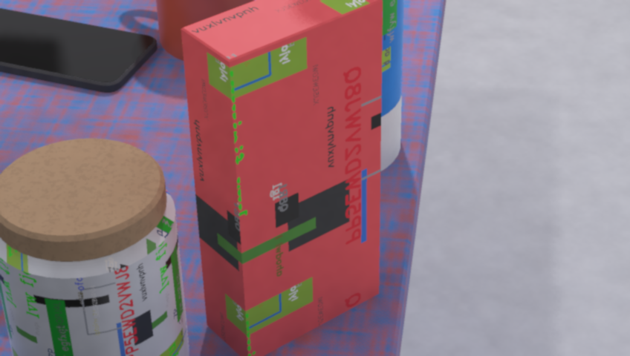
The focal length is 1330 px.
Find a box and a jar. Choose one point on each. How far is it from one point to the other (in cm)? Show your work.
Box: at (285, 164), depth ≈ 63.1 cm
Jar: at (90, 254), depth ≈ 59.1 cm
Gap across the image ≈ 9.5 cm
Depth gap = 63.1 - 59.1 = 4.0 cm
Distance = sqrt(gap across the image^2 + depth gap^2) = sqrt(9.5^2 + 4.0^2) = 10.3 cm
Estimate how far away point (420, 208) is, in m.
2.181
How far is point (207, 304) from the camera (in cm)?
69.6
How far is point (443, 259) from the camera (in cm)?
207.1
